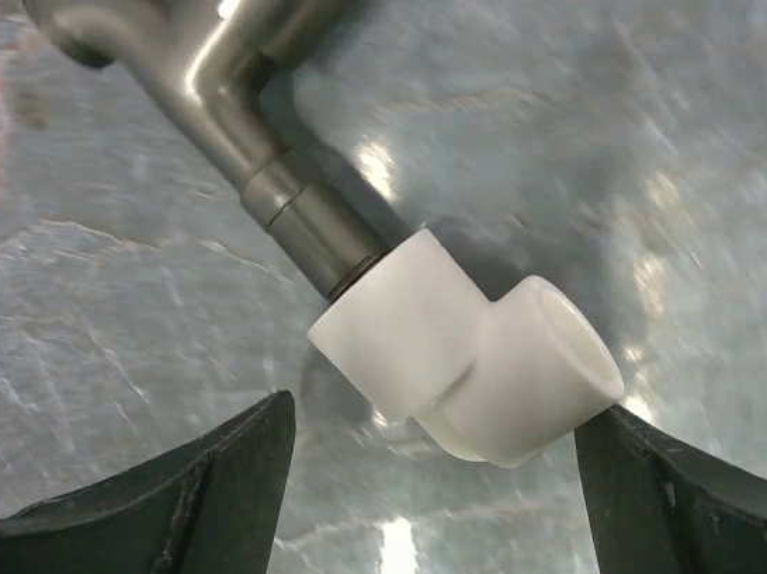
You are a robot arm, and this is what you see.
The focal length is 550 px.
Suppose an object were set at the exact midpoint of the dark grey tap and the white fitting. Would it show up right of the dark grey tap in the image?
Answer: yes
Which edge of the photo, right or left, is the dark grey tap nearer to?
Answer: left
